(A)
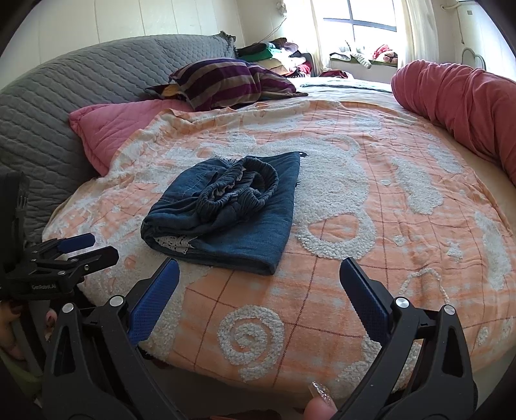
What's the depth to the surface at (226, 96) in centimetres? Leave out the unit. 71.7
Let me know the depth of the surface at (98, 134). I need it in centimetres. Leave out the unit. 48.1
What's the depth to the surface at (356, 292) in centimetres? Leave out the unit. 8.5
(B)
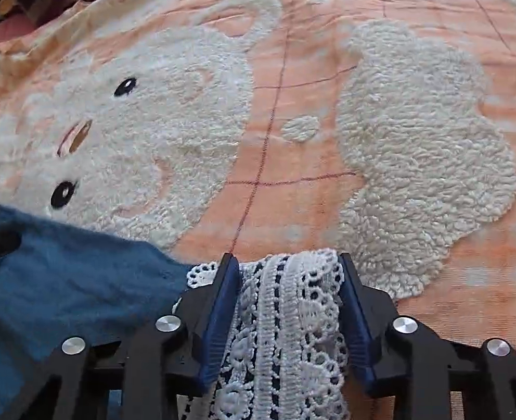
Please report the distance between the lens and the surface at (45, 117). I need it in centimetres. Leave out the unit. 32.2
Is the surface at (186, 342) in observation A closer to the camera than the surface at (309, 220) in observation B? Nope
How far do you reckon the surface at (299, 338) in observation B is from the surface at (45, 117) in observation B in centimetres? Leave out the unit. 39.3
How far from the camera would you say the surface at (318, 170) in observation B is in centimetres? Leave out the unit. 14.5
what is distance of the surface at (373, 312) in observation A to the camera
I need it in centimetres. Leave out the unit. 6.6
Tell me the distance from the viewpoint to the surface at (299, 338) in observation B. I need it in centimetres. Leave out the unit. 8.6
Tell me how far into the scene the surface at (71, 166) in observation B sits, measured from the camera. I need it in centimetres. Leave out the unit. 22.9
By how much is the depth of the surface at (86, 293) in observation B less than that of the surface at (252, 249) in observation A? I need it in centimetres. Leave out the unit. 6.4
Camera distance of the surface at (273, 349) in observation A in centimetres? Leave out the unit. 13.9
